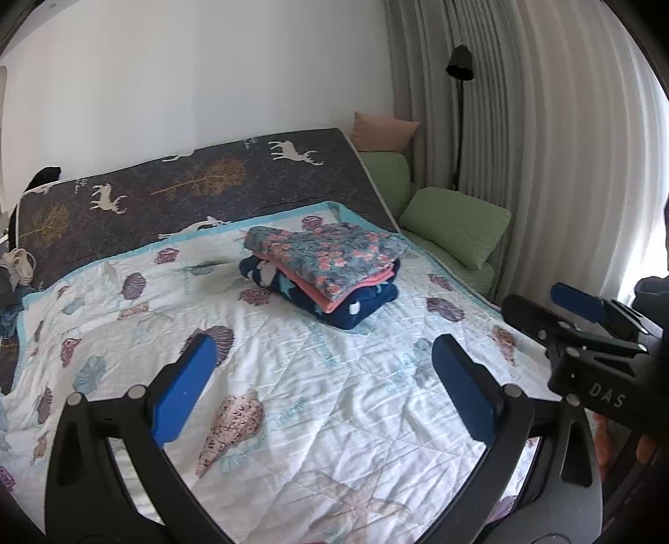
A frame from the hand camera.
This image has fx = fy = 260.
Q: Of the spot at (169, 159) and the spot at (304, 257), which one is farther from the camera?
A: the spot at (169, 159)
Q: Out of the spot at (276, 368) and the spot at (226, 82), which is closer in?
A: the spot at (276, 368)
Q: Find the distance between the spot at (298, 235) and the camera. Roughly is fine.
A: 533 millimetres
